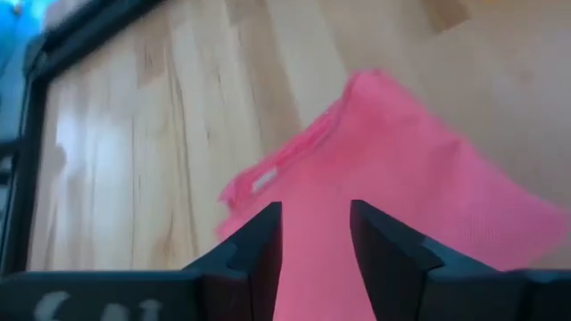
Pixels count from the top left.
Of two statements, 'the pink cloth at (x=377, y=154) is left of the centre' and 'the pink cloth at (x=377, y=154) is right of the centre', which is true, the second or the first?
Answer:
the second
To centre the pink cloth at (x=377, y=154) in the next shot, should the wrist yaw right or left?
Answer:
right
